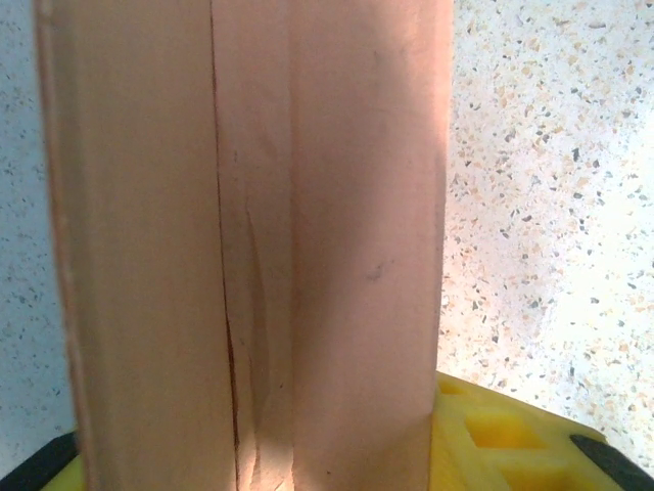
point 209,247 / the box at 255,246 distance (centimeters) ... 0.8
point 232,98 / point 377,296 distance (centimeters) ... 4.0
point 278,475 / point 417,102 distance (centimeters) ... 7.0
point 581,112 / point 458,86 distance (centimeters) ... 5.4
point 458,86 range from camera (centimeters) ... 18.0
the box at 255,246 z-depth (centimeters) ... 6.6
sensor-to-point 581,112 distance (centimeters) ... 17.1
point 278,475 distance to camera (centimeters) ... 7.2
